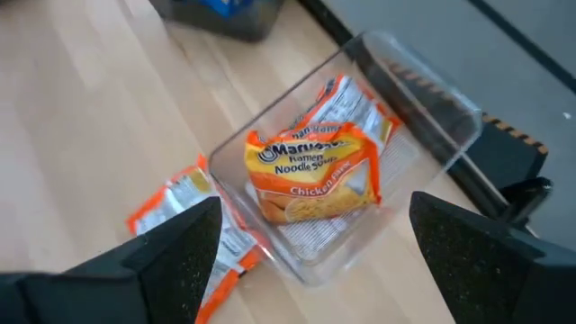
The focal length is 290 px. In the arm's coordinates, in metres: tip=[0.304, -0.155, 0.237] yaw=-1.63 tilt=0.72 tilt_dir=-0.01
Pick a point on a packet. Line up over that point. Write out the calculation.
Packet: pixel (312, 166)
Where the gripper would land: (306, 251)
Gap right in the picture ≈ 0.007 m
Gap up in the picture ≈ 0.076 m
Picture right, in the arm's axes = (cos(yaw), sin(yaw)) = (cos(-1.63), sin(-1.63)) = (-0.059, -0.998)
Picture up, in the arm's axes = (-sin(yaw), cos(yaw)) = (0.998, -0.059)
Move = gap right * picture right + gap up * picture up = 0.007 * (-0.059, -0.998) + 0.076 * (0.998, -0.059) = (0.075, -0.011) m
Target = tip + move = (0.304, -0.155) + (0.075, -0.011) = (0.379, -0.166) m
Distance to move = sqrt(0.075^2 + (-0.011)^2) = 0.076 m
Lined up before moving (within 0.02 m)? 0.076 >= 0.02, so no
